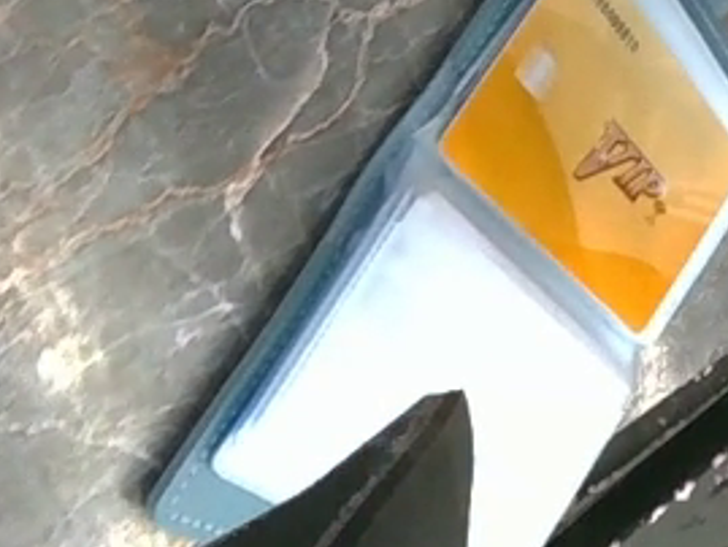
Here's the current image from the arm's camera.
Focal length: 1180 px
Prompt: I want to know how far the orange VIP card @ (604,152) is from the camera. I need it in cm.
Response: The camera is 25.6 centimeters from the orange VIP card @ (604,152).

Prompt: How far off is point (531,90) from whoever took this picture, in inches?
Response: Depth: 9.4 inches.

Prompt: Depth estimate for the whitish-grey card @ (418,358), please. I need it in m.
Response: Its depth is about 0.240 meters.

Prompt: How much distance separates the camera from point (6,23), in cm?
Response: Looks like 18.7 centimeters.

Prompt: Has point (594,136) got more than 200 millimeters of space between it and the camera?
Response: Yes.

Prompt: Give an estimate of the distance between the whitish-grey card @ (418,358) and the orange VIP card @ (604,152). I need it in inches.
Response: Approximately 2.4 inches.

